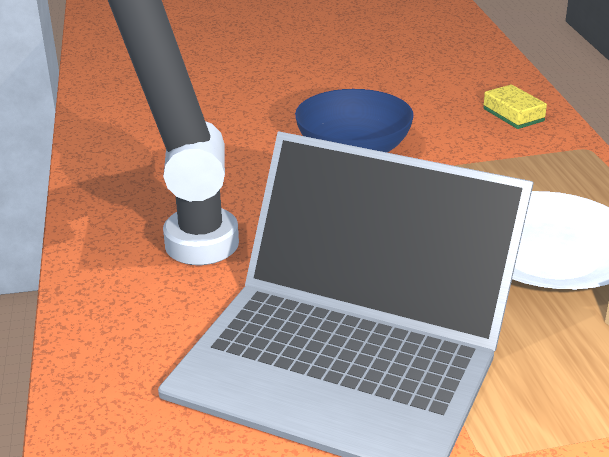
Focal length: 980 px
### Report the depth value at the sponge located at (x=514, y=106). Give it in meters.
1.51

### Compute the depth of the laptop located at (x=363, y=304) in camera coordinates. Give it in meters.
1.11

### Find out if the plate located at (x=571, y=243) is farther than 2.8 metres from the camera
Return a boolean.
False

### distance camera the spot at pixel (x=542, y=263)
Give it in meters.
1.20

### Is the bowl located at (x=356, y=118) less than 3.2 metres from the camera? Return a boolean.
True

### The spot at pixel (x=426, y=450) vs the spot at pixel (x=21, y=176), which is nearer the lens?
spot at pixel (x=426, y=450)

### Which object lies further away from the lens, the spot at pixel (x=355, y=324) or the spot at pixel (x=341, y=32)?
spot at pixel (x=341, y=32)

### From the camera, how far is the spot at pixel (x=483, y=162)? Give it in meters.
1.43

